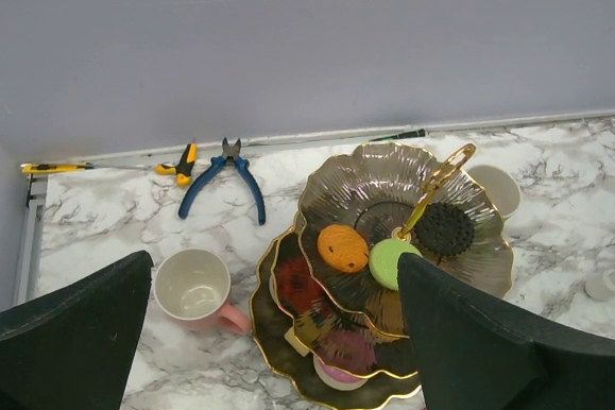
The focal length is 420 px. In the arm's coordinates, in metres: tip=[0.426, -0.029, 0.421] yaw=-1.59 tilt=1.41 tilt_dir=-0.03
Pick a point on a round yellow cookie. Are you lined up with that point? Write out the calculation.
Round yellow cookie: pixel (342, 246)
Going straight down, the gripper lands at: (257, 398)
Gap right in the image ≈ 0.058 m
Gap up in the image ≈ 0.079 m
Image right, in the arm's axes = (cos(yaw), sin(yaw)) = (cos(-1.59), sin(-1.59)) = (-0.019, -1.000)
Image up, in the arm's axes = (-sin(yaw), cos(yaw)) = (1.000, -0.019)
Move = gap right × image right + gap up × image up = 0.058 × (-0.019, -1.000) + 0.079 × (1.000, -0.019) = (0.078, -0.060) m
New position = tip + move = (0.426, -0.029) + (0.078, -0.060) = (0.504, -0.089) m
Length of the move = √(0.078² + (-0.060)²) = 0.098 m
Lined up (within 0.02 m)? 0.098 ≥ 0.02, so no
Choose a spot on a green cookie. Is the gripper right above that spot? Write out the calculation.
Green cookie: pixel (385, 256)
Going straight down, the gripper lands at: (257, 398)
Gap right in the image ≈ 0.093 m
Gap up in the image ≈ 0.075 m
Image right, in the arm's axes = (cos(yaw), sin(yaw)) = (cos(-1.59), sin(-1.59)) = (-0.019, -1.000)
Image up, in the arm's axes = (-sin(yaw), cos(yaw)) = (1.000, -0.019)
Move = gap right × image right + gap up × image up = 0.093 × (-0.019, -1.000) + 0.075 × (1.000, -0.019) = (0.073, -0.094) m
New position = tip + move = (0.426, -0.029) + (0.073, -0.094) = (0.499, -0.123) m
Length of the move = √(0.073² + (-0.094)²) = 0.119 m
Lined up (within 0.02 m)? 0.119 ≥ 0.02, so no
